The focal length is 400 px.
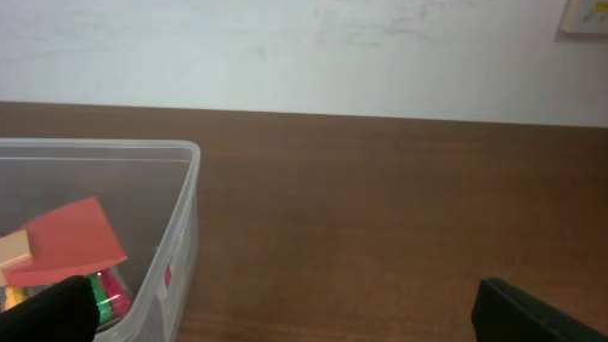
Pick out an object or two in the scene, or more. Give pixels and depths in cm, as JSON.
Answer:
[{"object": "scraper", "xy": [34, 254], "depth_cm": 25.3}]

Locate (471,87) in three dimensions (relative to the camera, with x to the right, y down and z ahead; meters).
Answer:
(0.241, -0.120, 0.574)

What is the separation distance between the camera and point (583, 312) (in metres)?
0.309

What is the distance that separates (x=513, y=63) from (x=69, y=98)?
68.0cm

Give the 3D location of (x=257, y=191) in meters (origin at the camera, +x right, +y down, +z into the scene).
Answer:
(-0.050, 0.021, 0.427)

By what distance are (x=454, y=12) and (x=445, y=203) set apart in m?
0.271

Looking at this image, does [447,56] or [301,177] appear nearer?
[301,177]

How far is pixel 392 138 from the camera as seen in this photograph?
0.541m

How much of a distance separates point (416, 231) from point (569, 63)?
36.9 centimetres

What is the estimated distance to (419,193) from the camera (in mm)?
433

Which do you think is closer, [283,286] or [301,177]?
[283,286]

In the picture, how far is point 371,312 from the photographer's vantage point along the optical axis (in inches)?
11.84

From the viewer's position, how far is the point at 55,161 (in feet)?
1.023

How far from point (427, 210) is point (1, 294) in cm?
36.2

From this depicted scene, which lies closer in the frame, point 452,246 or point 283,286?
point 283,286

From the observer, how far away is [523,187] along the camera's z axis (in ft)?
1.479

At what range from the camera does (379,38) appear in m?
0.545

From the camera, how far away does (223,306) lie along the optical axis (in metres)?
0.299
